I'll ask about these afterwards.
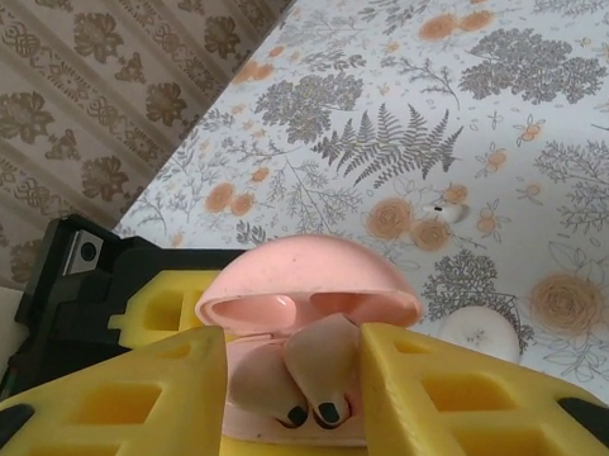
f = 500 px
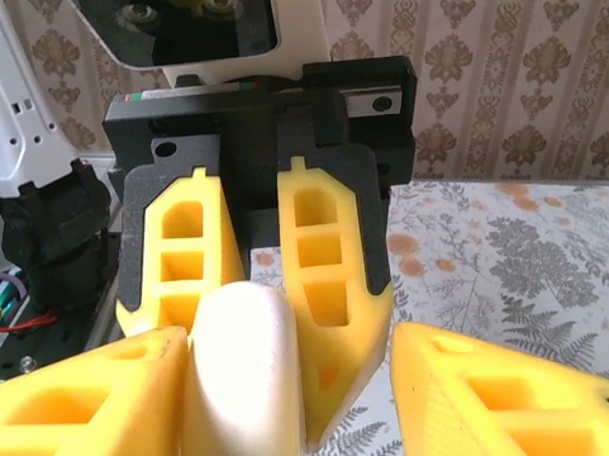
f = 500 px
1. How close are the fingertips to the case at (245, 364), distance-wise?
approximately 14 mm
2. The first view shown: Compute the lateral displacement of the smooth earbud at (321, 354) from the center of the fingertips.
right 5 mm
